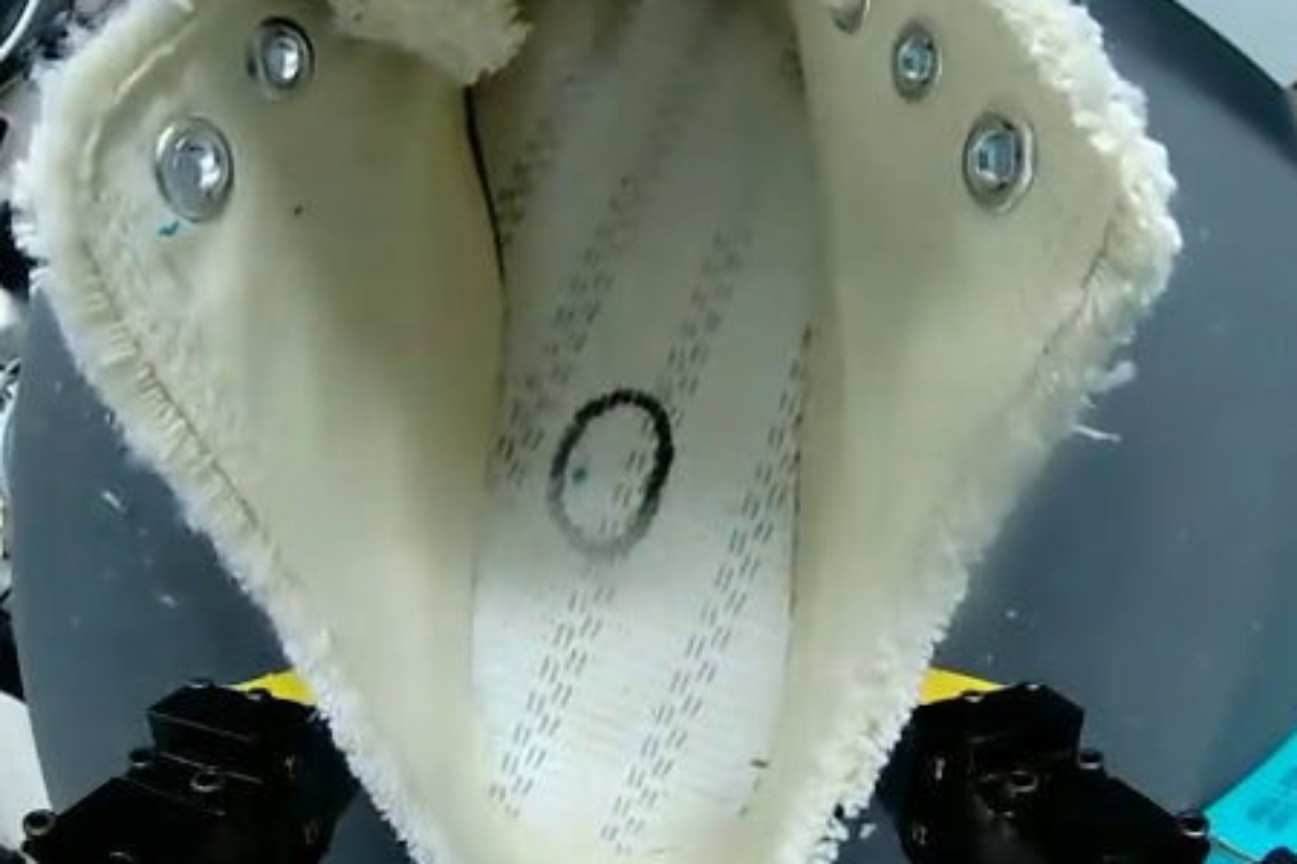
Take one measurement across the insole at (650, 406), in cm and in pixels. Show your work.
Physical size ≈ 6.0 cm
Edges: (505, 406), (802, 408)
Size in pixels = sqrt((802 - 505)^2 + (408 - 406)^2) = 297 px
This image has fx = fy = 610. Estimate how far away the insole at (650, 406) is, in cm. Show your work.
Distance from the camera = focal length * physical size / size in pixels = 610 * 6.0 / 297 = 12.3 cm
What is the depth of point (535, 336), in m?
0.122
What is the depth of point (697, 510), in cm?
11.7
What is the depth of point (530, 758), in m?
0.113
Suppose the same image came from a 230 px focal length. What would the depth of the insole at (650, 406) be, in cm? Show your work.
Distance from the camera = focal length * physical size / size in pixels = 230 * 6.0 / 297 = 4.6 cm
